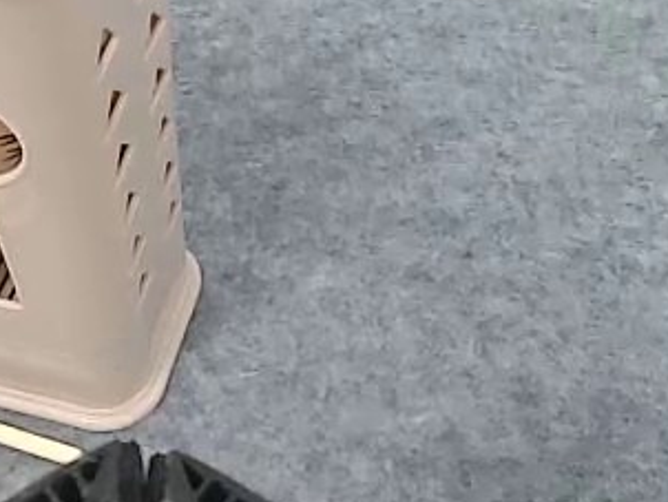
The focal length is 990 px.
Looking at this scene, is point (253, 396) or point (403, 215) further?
point (403, 215)

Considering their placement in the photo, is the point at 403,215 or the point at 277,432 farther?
the point at 403,215

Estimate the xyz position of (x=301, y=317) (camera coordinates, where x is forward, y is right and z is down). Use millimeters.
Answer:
(314, -10, 21)

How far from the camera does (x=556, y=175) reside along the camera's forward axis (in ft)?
1.17

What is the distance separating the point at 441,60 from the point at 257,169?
89 millimetres

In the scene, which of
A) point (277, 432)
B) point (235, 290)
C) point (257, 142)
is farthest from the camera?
point (257, 142)

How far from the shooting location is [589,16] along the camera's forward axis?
0.41m

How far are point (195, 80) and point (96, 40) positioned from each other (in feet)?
0.63

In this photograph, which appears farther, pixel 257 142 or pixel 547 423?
pixel 257 142

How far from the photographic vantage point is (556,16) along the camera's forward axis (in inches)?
16.18

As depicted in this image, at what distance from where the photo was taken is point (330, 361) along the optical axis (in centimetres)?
30.4

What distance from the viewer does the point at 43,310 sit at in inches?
9.64

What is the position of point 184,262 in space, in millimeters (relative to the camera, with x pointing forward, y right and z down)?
(312, -47, 3)

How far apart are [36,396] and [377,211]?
131 millimetres

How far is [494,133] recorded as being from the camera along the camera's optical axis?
369mm

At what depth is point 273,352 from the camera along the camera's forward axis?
30.6cm

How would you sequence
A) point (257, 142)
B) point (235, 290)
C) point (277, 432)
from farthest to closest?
point (257, 142)
point (235, 290)
point (277, 432)

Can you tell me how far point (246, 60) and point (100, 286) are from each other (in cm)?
17.3

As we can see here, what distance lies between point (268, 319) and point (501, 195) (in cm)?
9.4

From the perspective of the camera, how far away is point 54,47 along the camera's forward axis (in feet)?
0.59

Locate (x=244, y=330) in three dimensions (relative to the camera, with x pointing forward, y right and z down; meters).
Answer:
(0.310, -0.028, 0.025)

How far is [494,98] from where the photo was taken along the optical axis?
380mm

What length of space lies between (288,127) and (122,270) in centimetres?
13.7
